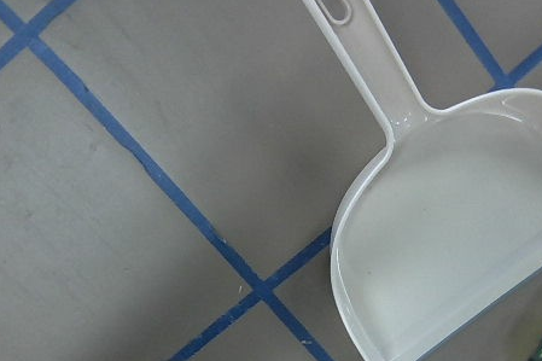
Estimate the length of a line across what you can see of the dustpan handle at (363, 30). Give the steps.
Physical span ≈ 3.8 cm
Edge pixels: (334, 48), (379, 21)
Span in pixels = sqrt((379 - 334)^2 + (48 - 21)^2) = 52 px
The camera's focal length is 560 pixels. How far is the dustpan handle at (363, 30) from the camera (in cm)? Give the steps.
Depth = focal length * physical span / span in pixels = 560 * 3.8 / 52 = 40.9 cm
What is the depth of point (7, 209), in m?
0.393
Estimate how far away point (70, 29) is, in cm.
37.6
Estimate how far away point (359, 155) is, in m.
0.417
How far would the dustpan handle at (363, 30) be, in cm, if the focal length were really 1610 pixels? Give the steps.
Depth = focal length * physical span / span in pixels = 1610 * 3.8 / 52 = 117.7 cm
